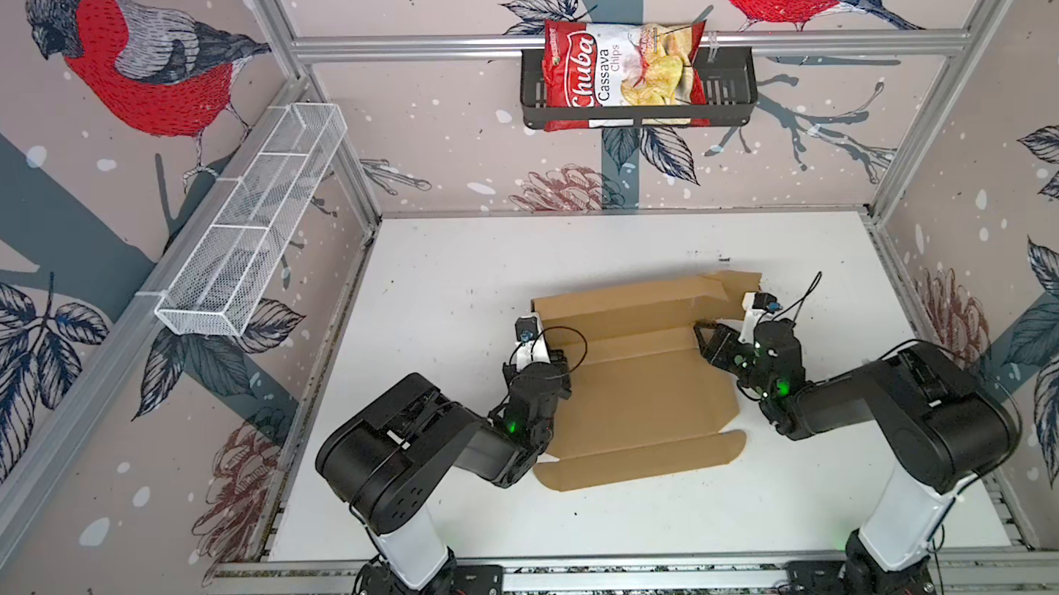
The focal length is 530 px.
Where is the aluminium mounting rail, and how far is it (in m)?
(634, 591), 0.761 m
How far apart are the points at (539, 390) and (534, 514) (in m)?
0.259
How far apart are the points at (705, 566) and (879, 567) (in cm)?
24.5
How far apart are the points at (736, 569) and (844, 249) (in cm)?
70.9
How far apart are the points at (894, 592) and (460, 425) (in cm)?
60.3
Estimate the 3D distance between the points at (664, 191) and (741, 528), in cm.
71.1
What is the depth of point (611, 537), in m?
0.806
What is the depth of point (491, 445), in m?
0.622
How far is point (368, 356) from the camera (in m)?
1.002
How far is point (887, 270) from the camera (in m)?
1.153
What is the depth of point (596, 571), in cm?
77.7
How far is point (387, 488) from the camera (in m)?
0.456
